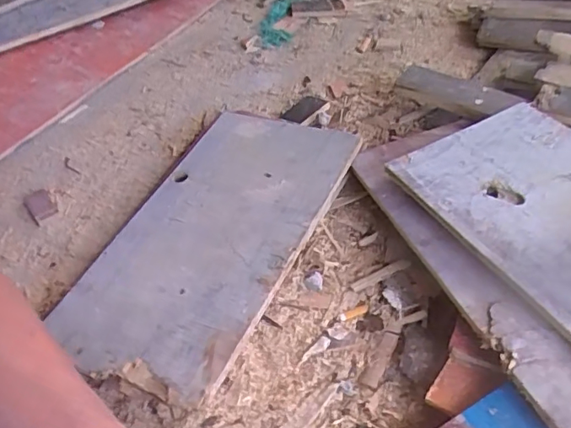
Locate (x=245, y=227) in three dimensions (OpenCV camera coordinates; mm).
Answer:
(-51, 17, 666)

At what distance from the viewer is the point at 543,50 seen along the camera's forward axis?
0.83 m

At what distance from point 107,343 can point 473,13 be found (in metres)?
0.89

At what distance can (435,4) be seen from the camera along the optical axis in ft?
3.51

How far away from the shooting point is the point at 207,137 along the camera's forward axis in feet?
2.64

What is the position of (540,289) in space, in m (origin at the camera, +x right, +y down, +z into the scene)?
(0.255, 0.076, 0.524)

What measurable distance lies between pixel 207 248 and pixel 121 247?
11.6cm

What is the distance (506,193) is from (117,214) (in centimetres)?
52.8

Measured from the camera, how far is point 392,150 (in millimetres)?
754

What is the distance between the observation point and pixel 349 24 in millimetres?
1063

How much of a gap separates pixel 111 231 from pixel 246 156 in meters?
0.22

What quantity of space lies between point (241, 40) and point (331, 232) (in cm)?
53.4

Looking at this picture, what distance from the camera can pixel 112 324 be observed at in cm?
59.3

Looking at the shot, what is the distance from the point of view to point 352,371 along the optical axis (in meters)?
0.57

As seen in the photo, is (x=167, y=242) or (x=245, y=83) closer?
(x=167, y=242)

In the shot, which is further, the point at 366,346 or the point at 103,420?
the point at 366,346

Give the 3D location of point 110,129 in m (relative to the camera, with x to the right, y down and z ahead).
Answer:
(-0.301, -0.145, 0.897)

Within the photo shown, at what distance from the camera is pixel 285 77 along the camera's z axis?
0.96 meters

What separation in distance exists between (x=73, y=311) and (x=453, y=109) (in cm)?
60.2

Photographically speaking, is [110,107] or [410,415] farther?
[110,107]

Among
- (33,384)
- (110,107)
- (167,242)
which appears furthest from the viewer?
(110,107)

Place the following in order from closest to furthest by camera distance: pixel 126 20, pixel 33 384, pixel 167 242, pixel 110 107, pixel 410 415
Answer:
pixel 33 384 → pixel 410 415 → pixel 167 242 → pixel 110 107 → pixel 126 20

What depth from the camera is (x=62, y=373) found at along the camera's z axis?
13.86 inches
